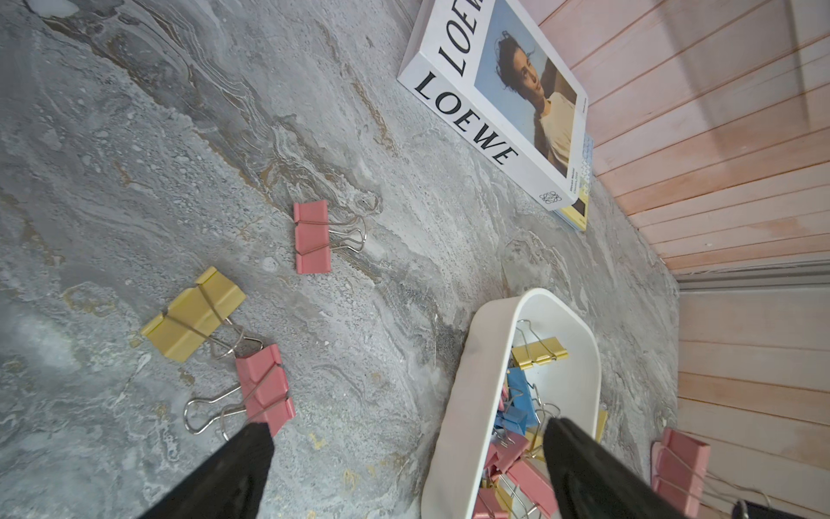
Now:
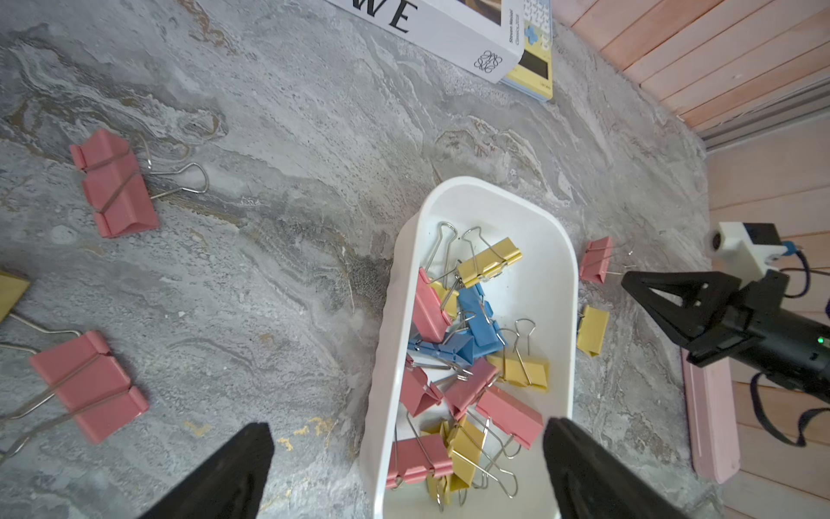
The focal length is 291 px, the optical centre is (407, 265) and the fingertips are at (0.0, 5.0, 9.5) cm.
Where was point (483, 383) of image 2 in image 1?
[520, 452]
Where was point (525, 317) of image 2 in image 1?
[551, 403]
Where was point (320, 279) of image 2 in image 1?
[418, 336]
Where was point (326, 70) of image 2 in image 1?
[447, 179]
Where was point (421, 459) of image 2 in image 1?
[483, 507]
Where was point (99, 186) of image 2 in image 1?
[307, 236]
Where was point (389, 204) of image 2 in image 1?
[470, 288]
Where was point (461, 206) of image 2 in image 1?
[534, 309]
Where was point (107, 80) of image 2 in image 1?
[320, 159]
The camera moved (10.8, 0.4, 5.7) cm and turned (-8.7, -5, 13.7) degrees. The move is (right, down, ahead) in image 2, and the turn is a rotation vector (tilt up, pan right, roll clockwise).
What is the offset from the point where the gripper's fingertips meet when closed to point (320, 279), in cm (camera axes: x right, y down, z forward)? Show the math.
Match in image 1: (418, 336)
Lens distortion: small
Corrected for the turn = (418, 336) rotated by (8.7, 5, -13.7) degrees = (454, 284)
Disparity in x = 454 - 320 = 134 px
Pixels from centre = 454 - 407 = 47 px
Depth = (focal length * move right - pixels from centre * move ahead) / disparity = (291 * 10.8 - 47 * 5.7) / 134 = (3142.8 - 267.9) / 134 = 2874.9 / 134 = 21.5 cm
Right of the camera = (x - centre x) * depth / focal length = (320 - 407) * 21.5 / 291 = -6.4 cm
Down from the camera = (y - centre y) * depth / focal length = (279 - 265) * 21.5 / 291 = 1.0 cm
Offset = (right, down, depth) - fingertips = (-6.4, 1.0, 21.5) - (0.0, 5.0, 9.5) = (-6.4, -4.0, 12.0) cm
If I closed now, would that point be between the fingertips? no
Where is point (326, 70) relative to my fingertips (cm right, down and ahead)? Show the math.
Match in image 1: (447, 179)
Lens distortion: small
Corrected for the turn = (447, 179) rotated by (8.7, 5, -13.7) degrees = (448, 116)
Disparity in x = 448 - 326 = 122 px
Pixels from centre = 448 - 407 = 41 px
Depth = (focal length * move right - pixels from centre * move ahead) / disparity = (291 * 10.8 - 41 * 5.7) / 122 = (3142.8 - 233.7) / 122 = 2909.1 / 122 = 23.8 cm
Right of the camera ≈ -6.7 cm
Down from the camera ≈ -14.9 cm
Offset = (right, down, depth) - fingertips = (-6.7, -14.9, 23.8) - (0.0, 5.0, 9.5) = (-6.7, -19.9, 14.3) cm
If I closed now, would that point be between the fingertips? no
